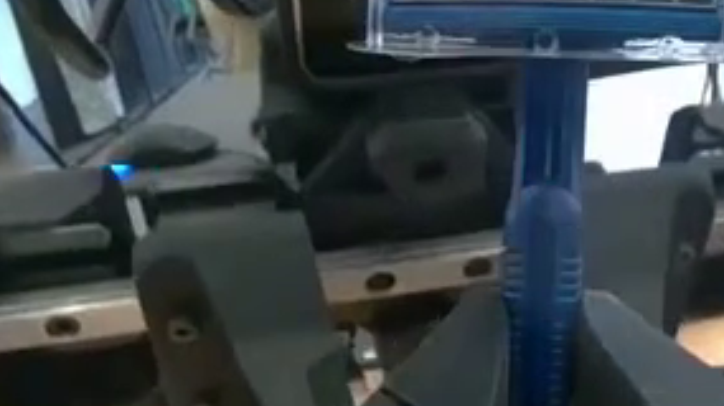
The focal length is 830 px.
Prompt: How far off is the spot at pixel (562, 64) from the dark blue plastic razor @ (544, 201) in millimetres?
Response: 16 millimeters

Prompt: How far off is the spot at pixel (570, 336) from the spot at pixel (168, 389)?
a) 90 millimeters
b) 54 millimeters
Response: a

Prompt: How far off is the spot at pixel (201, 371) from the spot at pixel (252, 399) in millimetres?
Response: 19 millimeters

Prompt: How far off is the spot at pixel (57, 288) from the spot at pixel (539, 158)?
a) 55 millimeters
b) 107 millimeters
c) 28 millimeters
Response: b

